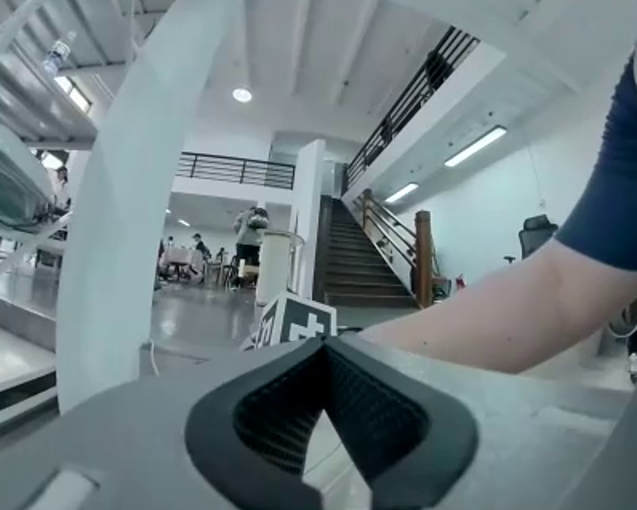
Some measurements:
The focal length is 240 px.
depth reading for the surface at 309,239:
2.86 metres.
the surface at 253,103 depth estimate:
6.10 metres.
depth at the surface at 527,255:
2.42 metres.
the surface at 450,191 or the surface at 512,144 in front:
The surface at 512,144.
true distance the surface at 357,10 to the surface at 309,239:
4.86 metres.
